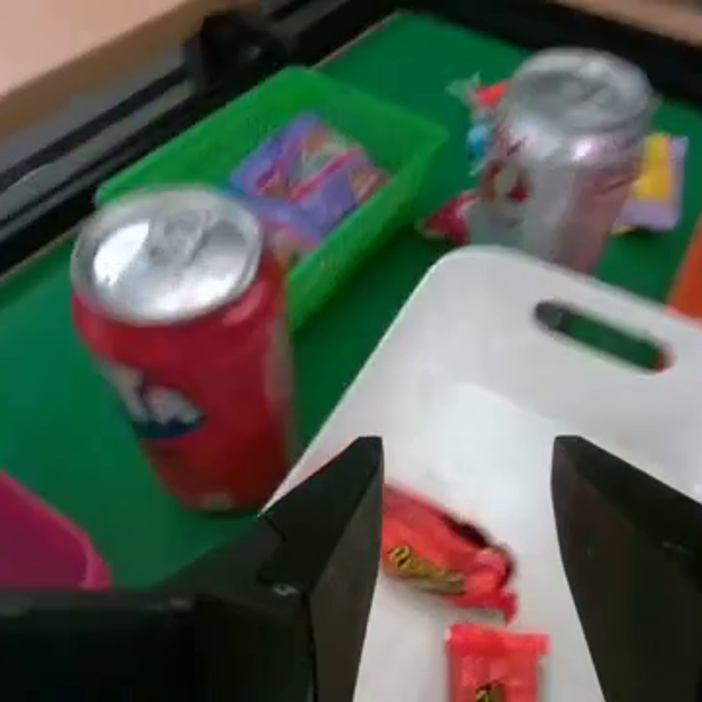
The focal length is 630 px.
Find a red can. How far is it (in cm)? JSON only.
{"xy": [176, 272], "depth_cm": 18.1}
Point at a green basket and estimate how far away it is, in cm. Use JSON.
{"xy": [402, 139], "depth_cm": 35.8}
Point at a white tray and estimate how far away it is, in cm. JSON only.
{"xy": [474, 387], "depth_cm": 30.4}
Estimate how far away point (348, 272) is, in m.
0.333
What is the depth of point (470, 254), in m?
0.249
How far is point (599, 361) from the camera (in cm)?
26.1
